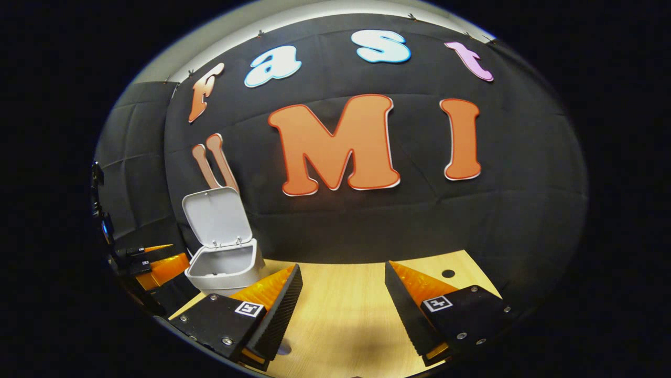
**Question:** How distant is the spot at pixel (386, 132) from the spot at pixel (327, 129)? (Unit: mm)
**Answer:** 163 millimetres

**Question:** checking depth order, the spot at pixel (327, 129) or the spot at pixel (361, 233) nearer the camera?
**Answer:** the spot at pixel (327, 129)

**Question:** the spot at pixel (386, 132) further than 900 millimetres from cam
True or false?
**Answer:** false

